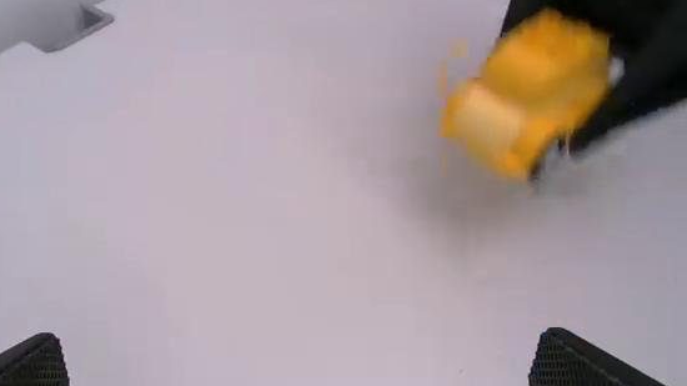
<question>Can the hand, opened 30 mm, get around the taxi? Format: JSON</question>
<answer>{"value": false}</answer>
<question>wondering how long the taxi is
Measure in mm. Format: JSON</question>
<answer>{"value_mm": 90}</answer>
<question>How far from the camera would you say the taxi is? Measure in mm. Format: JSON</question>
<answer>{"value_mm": 226}</answer>
